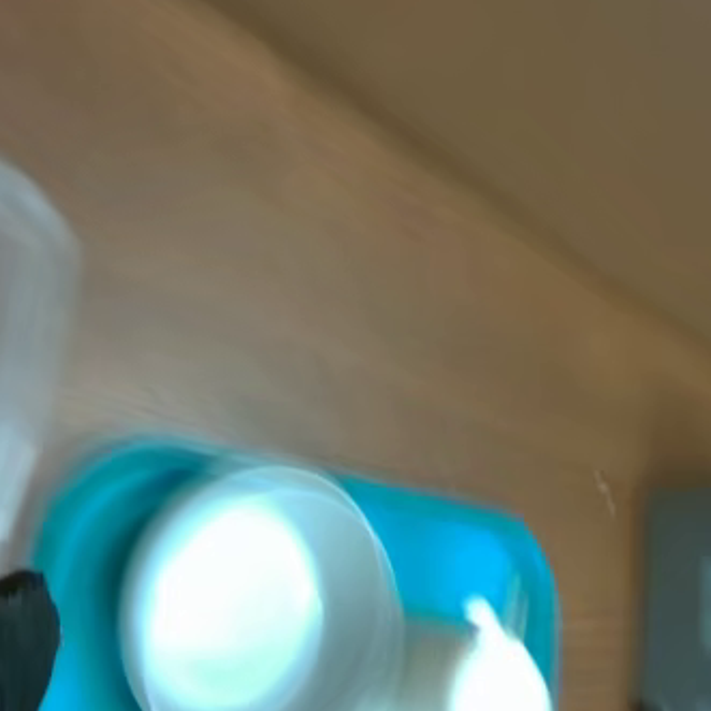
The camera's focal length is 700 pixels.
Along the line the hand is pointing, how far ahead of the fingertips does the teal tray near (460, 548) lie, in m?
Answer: 0.248m or so.
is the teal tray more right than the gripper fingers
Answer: Yes
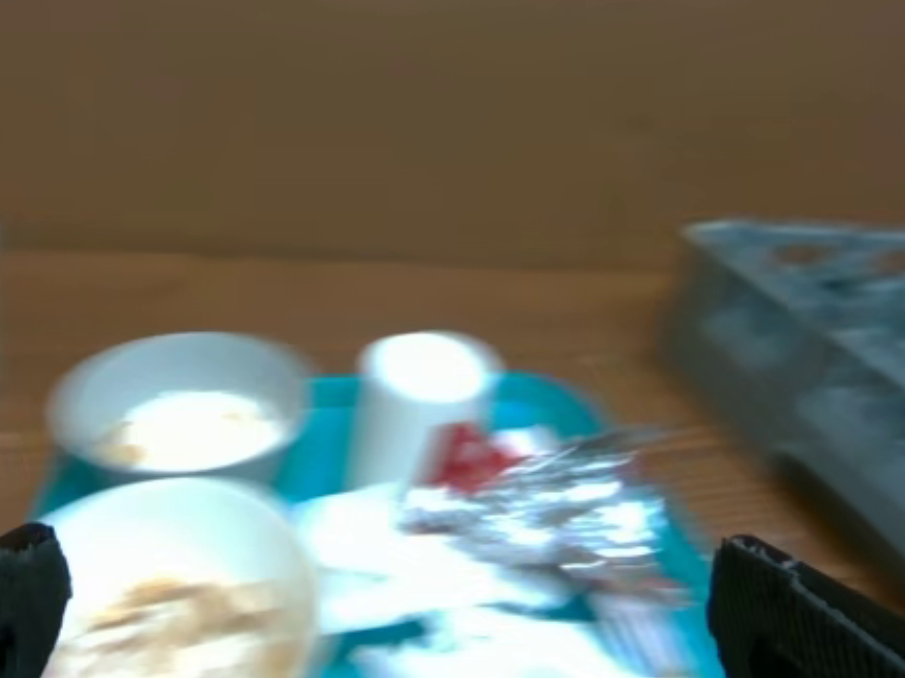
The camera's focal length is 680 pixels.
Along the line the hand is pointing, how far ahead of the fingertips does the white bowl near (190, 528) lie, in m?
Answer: 0.147m or so.
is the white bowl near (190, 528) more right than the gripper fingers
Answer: No
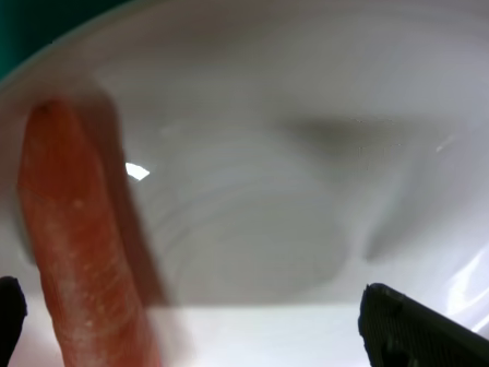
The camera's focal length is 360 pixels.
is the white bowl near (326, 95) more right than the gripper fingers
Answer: Yes
